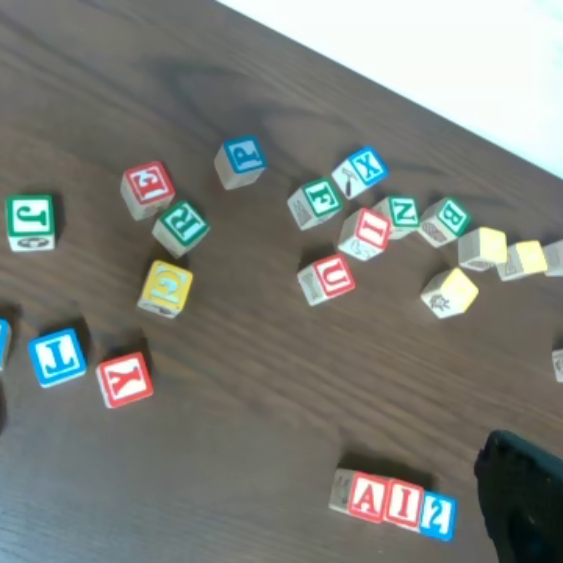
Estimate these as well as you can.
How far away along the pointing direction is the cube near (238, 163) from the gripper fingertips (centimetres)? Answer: About 33.1 cm.
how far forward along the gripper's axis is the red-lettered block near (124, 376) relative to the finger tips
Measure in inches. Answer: About 8.0 in.
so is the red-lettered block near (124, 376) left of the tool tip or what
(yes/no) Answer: Yes.
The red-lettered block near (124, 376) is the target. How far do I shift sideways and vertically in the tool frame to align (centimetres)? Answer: Left by 7.0 cm, then down by 13.2 cm.
